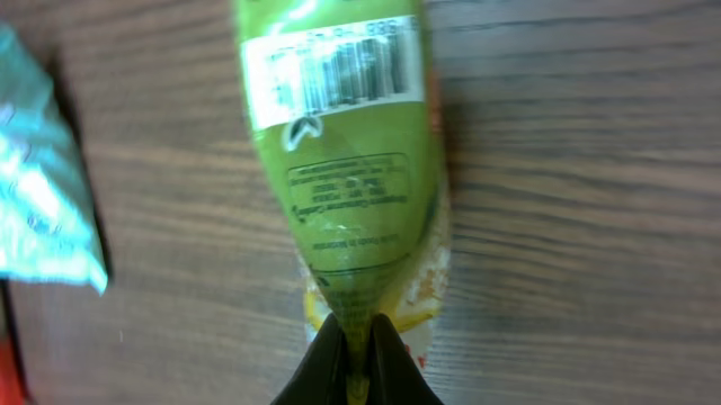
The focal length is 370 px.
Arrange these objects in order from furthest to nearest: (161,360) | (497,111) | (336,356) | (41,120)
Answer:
(161,360) → (41,120) → (497,111) → (336,356)

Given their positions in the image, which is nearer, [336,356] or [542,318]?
[336,356]

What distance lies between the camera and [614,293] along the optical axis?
15.1cm

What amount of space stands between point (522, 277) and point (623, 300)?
4.2 cm

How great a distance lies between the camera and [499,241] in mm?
155

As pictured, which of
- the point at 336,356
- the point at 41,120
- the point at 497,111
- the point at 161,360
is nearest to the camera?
the point at 336,356

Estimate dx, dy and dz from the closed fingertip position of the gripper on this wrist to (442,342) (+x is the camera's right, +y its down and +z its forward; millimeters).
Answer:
(41, 33, 80)

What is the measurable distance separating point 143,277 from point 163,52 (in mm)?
120

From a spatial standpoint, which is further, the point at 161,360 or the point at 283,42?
the point at 161,360

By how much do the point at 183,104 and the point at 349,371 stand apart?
143mm

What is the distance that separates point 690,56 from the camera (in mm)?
123

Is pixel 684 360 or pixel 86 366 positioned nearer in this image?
pixel 684 360

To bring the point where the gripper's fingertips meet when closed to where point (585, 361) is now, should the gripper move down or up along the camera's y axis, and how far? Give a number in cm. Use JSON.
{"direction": "down", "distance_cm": 3.8}

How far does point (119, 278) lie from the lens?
0.668 ft

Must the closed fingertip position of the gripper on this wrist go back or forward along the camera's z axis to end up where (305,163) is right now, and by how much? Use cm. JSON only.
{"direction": "back", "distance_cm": 2.1}

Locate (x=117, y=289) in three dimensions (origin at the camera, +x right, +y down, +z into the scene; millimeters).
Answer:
(-136, 51, 206)

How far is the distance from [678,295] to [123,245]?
0.262 metres

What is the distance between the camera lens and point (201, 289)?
0.194 meters

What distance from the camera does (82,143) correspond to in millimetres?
182

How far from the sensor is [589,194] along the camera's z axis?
0.466 ft

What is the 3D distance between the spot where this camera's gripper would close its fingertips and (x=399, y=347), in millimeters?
24

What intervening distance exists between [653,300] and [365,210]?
147mm

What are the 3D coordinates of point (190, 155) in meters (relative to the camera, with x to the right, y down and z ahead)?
(-0.078, -0.021, 0.172)

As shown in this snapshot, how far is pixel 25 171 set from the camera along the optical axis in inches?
6.26

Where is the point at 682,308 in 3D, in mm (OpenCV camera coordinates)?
(133, 44, 148)

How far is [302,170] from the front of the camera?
0.244 ft

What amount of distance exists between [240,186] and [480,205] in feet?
0.355
